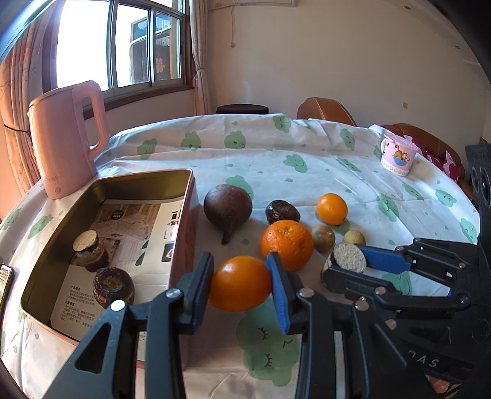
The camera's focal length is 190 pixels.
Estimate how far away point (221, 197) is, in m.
0.177
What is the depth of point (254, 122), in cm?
38.6
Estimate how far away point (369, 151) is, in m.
0.400
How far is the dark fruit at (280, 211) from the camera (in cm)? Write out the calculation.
Actual span ~ 3.5 cm
Edge pixels: (265, 213), (297, 209)
Apparent span = sqrt((297 - 265)**2 + (213 - 209)**2) = 32 px
Distance = focal length * actual span / apparent span = 190 * 3.5 / 32 = 20.8 cm
